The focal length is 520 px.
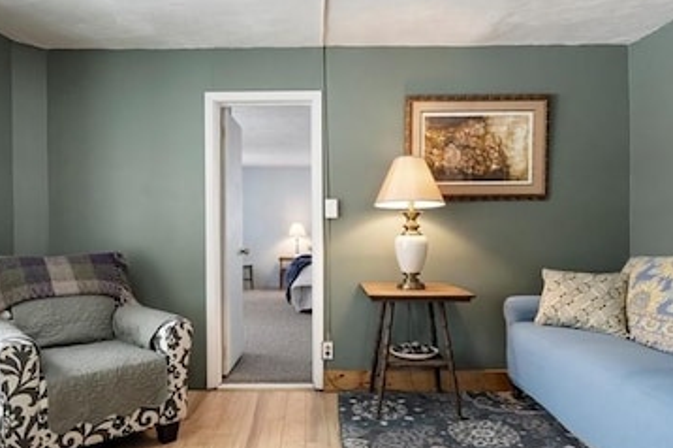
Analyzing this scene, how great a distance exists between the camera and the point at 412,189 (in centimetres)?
306

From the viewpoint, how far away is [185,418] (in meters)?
2.88

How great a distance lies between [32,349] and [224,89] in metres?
1.99

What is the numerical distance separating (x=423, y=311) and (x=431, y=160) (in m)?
0.99

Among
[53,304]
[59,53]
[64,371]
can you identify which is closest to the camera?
[64,371]

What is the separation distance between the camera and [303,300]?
6.35 metres

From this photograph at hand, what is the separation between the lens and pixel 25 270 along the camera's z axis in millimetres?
2662

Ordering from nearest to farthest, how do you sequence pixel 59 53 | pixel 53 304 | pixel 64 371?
pixel 64 371
pixel 53 304
pixel 59 53

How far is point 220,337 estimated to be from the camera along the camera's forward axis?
136 inches

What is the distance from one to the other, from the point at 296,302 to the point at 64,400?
4373 millimetres

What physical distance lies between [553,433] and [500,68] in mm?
2231

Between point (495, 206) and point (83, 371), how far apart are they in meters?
2.63

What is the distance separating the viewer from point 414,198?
3.05 meters

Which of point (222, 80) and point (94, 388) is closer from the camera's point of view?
point (94, 388)

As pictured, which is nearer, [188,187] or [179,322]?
[179,322]

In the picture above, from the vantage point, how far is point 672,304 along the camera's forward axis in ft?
8.52

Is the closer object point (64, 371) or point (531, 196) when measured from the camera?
point (64, 371)

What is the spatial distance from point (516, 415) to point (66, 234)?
118 inches

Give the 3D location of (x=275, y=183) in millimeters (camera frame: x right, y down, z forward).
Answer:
(-1098, -701, 8948)

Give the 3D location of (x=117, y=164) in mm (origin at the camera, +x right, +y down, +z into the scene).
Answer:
(-1464, -392, 3341)

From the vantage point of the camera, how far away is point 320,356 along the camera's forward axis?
3.39 metres

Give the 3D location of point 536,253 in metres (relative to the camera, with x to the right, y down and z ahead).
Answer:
(1.31, 0.19, 3.51)

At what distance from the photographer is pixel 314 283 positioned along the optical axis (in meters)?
3.45
